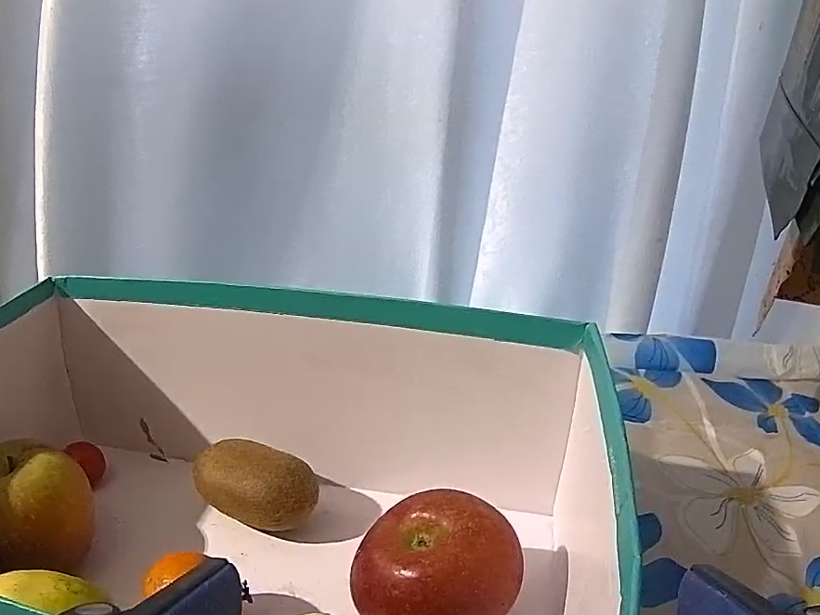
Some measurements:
Prompt: Suppose the kiwi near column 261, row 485 gets carried past the brownish-green apple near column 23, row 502 to its far side. Would it go right or left across the image?
Response: left

Prompt: Suppose the image is mirrored so that its top and bottom trade places. Is the kiwi then on the left or right side?
Response: left

